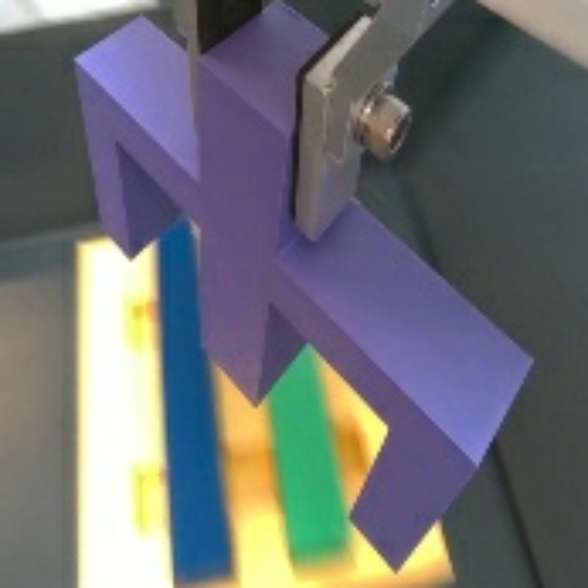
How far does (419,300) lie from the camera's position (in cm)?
14.6

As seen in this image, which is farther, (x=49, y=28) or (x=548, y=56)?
(x=548, y=56)

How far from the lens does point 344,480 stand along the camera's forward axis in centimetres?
36.8

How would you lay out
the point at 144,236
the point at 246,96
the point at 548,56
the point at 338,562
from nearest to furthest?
the point at 246,96 → the point at 144,236 → the point at 338,562 → the point at 548,56

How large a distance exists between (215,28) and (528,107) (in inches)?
15.58

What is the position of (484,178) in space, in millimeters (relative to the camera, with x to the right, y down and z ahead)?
(164, -75, 473)

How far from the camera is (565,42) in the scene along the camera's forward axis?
70mm

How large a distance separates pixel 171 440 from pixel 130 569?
0.07 meters

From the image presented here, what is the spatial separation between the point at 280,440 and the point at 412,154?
0.29 metres

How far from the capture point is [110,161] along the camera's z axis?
0.19 meters

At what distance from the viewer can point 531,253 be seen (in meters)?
0.43

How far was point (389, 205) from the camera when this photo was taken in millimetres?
529

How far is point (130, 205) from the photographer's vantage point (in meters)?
0.21

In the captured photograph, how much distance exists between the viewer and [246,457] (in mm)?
374

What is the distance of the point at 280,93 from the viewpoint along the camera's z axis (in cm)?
12.5

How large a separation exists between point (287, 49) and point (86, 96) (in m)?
0.08

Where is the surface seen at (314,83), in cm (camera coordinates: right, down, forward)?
(0.4, -3.3, 10.9)

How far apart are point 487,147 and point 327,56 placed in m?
0.40

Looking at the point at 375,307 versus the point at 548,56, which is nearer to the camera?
the point at 375,307

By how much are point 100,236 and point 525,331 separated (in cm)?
37.5

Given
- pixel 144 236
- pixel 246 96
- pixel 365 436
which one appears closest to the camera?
pixel 246 96

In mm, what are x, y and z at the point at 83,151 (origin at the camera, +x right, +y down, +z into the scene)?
(-188, -95, 453)

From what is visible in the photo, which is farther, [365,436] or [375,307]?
[365,436]
